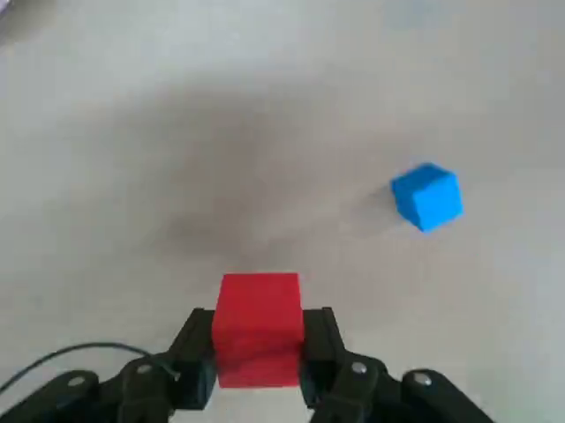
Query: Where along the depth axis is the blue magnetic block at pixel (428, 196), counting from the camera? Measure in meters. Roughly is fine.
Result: 0.25 m
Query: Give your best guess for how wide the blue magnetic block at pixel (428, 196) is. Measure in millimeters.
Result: 53 mm
